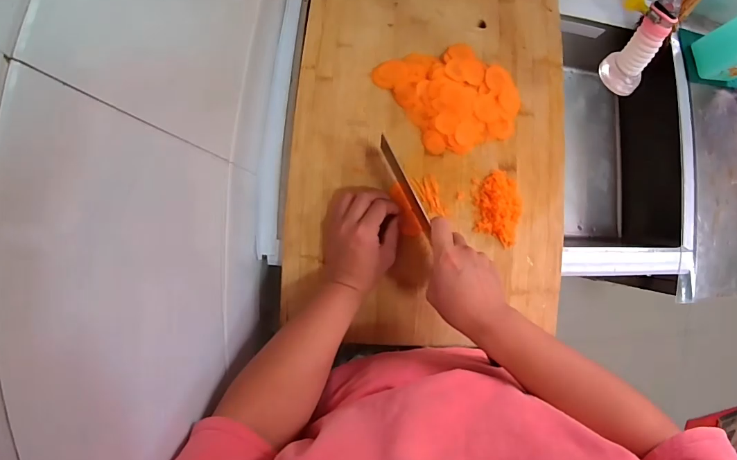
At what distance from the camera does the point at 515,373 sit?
1.164 ft

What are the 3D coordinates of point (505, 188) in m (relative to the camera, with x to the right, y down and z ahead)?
(0.171, -0.051, 0.513)

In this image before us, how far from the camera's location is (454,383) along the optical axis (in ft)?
1.188

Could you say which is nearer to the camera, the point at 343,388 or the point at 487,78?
the point at 343,388

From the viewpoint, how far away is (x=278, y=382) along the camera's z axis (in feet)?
1.193

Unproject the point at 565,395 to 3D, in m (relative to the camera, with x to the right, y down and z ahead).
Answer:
(0.167, 0.148, 0.322)

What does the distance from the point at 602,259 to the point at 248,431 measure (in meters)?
0.508

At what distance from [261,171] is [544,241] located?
379 mm

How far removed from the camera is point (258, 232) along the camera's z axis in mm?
538

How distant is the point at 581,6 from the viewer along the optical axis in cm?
56.6

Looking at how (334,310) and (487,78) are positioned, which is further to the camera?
(487,78)

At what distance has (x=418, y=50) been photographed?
0.533m

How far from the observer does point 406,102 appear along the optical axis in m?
0.512

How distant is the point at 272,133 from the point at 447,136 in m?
0.227

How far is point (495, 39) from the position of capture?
0.520 m

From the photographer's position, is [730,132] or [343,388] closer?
[343,388]

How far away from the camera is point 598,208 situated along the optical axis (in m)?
0.736

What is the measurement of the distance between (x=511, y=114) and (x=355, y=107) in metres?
0.202

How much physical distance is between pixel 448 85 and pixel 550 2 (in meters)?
0.235

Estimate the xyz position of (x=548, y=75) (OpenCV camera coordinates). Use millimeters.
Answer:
(246, -213, 523)

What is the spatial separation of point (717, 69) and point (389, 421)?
0.719 m
